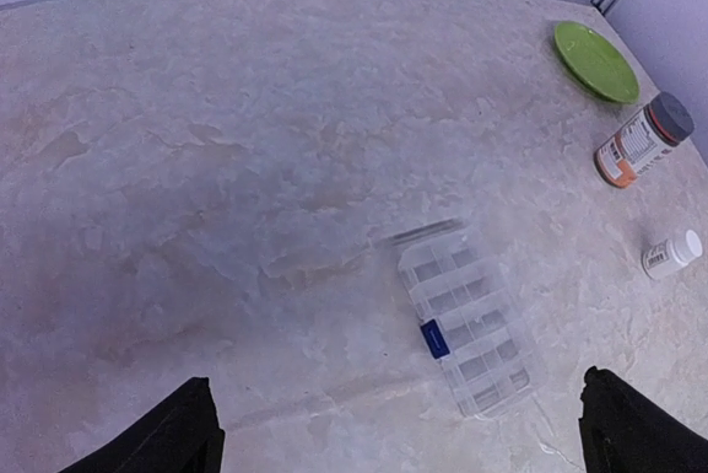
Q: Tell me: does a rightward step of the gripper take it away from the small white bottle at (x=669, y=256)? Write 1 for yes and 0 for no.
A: 0
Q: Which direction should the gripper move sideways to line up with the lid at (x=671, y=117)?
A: Right.
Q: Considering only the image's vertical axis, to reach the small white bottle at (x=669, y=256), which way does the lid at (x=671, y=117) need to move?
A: Down.
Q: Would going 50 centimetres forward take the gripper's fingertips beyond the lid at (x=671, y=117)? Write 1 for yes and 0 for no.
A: 1
